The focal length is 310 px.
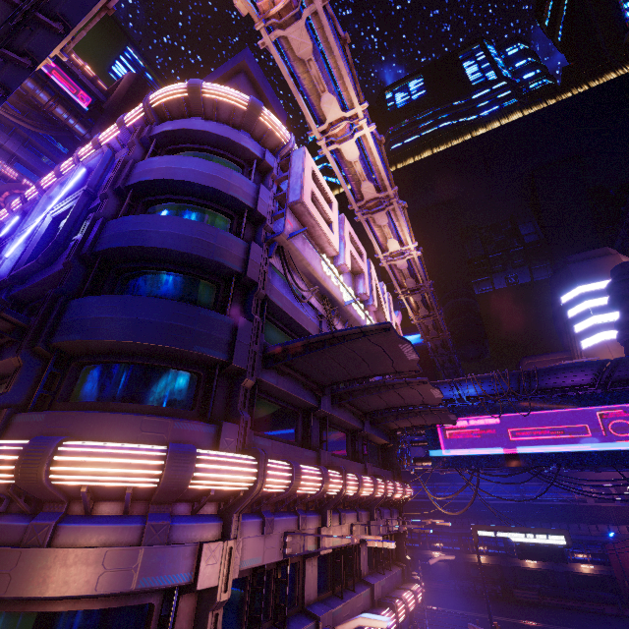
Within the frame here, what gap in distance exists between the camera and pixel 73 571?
18.0 ft

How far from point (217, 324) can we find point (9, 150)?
134ft

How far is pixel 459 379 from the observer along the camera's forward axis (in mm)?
21188

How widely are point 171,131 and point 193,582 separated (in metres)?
14.1

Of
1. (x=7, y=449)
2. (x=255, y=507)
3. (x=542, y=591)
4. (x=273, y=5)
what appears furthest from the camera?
(x=542, y=591)

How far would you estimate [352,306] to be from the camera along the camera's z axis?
53.2 ft

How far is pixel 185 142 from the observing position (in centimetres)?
1247

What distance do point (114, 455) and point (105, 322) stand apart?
340 centimetres

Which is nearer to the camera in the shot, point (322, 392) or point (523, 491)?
point (322, 392)

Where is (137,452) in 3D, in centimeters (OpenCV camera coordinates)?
(-341, 265, 604)

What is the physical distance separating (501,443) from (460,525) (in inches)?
977

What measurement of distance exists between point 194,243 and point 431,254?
78343mm

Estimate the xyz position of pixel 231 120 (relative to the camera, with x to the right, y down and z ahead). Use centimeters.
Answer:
(-345, -805, 1305)

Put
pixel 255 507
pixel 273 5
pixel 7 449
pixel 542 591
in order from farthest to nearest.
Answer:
1. pixel 542 591
2. pixel 273 5
3. pixel 255 507
4. pixel 7 449

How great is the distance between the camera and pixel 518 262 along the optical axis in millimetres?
74688

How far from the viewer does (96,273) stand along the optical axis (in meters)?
9.24

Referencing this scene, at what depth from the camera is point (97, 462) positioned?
579 cm

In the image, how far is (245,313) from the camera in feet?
33.0

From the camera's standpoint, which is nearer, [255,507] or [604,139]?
[255,507]

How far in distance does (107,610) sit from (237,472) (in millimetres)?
3176

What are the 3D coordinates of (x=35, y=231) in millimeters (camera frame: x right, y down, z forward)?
(-10777, -3212, 12164)

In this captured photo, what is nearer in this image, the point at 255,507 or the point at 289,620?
the point at 255,507

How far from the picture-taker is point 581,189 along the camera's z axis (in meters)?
66.0
